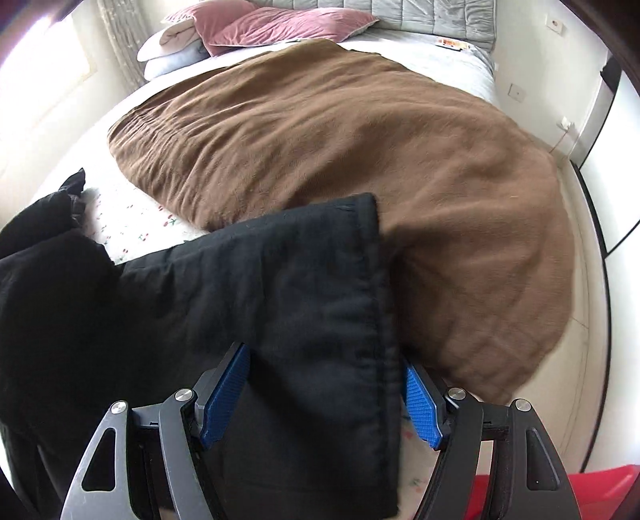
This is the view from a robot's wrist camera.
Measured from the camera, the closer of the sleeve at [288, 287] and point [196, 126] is the sleeve at [288, 287].
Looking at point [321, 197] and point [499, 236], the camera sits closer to point [499, 236].
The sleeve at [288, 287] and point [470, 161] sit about 13.9 cm from each other.
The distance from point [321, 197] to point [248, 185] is 5.5 cm.
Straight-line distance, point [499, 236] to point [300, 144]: 14.3 cm.
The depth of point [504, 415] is 6.0 cm.
